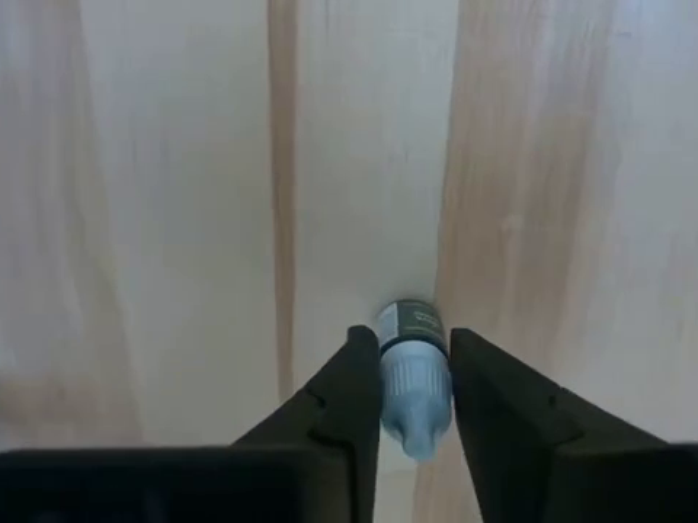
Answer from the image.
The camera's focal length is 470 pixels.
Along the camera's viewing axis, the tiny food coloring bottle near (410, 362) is 10.2 cm out.
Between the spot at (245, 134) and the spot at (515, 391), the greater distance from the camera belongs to the spot at (245, 134).
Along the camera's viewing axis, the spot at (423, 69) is 11.5 cm out.
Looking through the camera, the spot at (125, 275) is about 14.0 cm away.
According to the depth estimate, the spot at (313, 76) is 11.8 cm from the camera.
